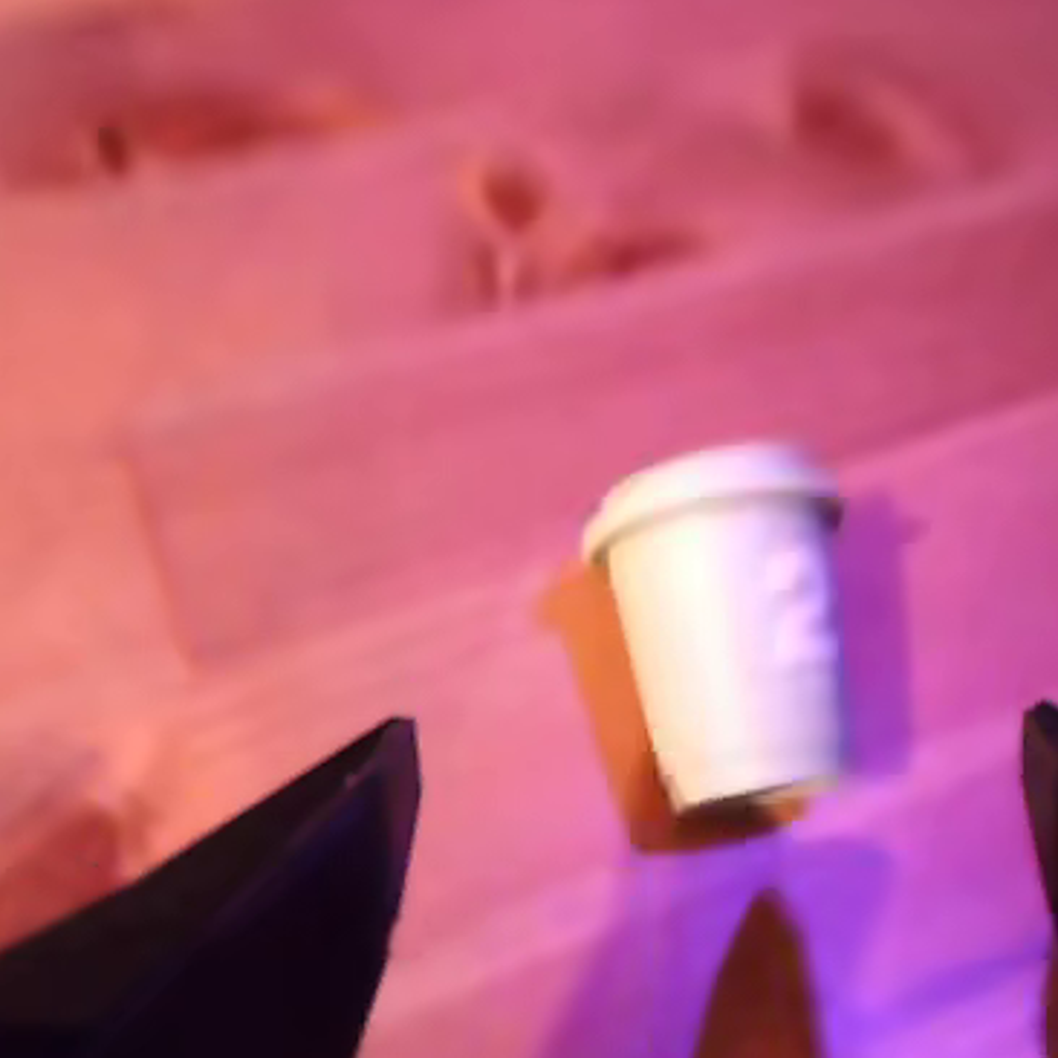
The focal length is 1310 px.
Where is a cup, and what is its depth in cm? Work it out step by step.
Position in the image: (715, 539)
Opposite edges: (688, 455), (801, 792)
Size in the image = √((801 - 688)² + (792 - 455)²) = 355 px
Actual size ≈ 4.3 cm
Depth = focal length × actual size / size in the image = 1310 × 4.3 / 355 = 15.9 cm
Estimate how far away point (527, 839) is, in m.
0.174
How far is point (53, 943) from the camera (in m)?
0.089
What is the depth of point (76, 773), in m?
0.172
